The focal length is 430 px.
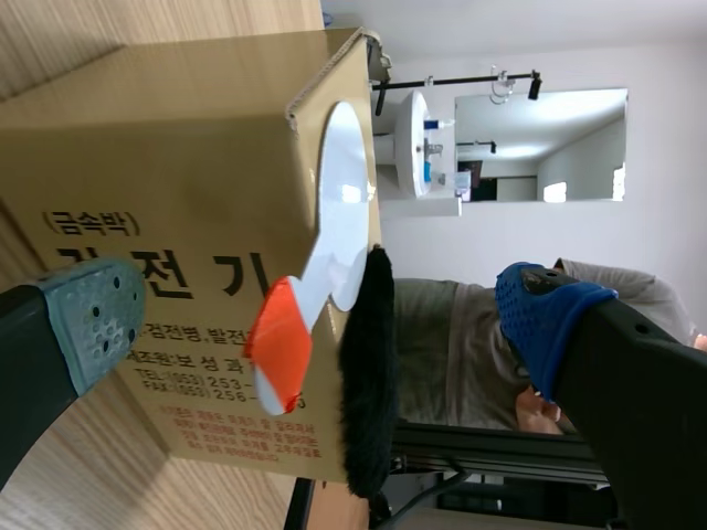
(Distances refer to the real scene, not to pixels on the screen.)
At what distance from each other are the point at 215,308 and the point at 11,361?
0.07 meters

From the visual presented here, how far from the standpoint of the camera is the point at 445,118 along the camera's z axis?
7.864ft

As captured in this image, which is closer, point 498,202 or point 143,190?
point 143,190

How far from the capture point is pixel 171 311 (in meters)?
0.15

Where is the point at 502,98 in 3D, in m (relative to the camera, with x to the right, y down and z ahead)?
(0.774, -0.893, 2.342)

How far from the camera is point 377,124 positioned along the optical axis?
2.33 metres

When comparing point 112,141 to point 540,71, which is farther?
point 540,71

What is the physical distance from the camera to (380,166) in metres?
2.31

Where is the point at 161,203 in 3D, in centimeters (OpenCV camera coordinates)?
(-5.4, -1.6, 11.8)

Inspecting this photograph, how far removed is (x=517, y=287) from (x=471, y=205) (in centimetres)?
237.4

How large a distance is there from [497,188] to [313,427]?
2.47 m

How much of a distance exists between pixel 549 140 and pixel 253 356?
8.591ft

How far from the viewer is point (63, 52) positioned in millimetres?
156

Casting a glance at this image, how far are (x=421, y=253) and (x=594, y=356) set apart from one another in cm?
240.9

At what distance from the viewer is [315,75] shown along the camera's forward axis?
12.2 cm

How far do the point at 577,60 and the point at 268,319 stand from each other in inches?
102.62

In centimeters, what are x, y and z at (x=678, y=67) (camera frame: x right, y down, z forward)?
(156.3, -95.5, 208.9)

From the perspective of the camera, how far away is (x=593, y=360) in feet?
0.27

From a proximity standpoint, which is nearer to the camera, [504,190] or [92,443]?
[92,443]

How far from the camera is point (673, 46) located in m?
2.08

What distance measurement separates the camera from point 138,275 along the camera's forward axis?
0.341 ft

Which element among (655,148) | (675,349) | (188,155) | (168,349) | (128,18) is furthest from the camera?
(655,148)

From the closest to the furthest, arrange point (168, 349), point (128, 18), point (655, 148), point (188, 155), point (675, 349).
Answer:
point (675, 349) < point (188, 155) < point (168, 349) < point (128, 18) < point (655, 148)
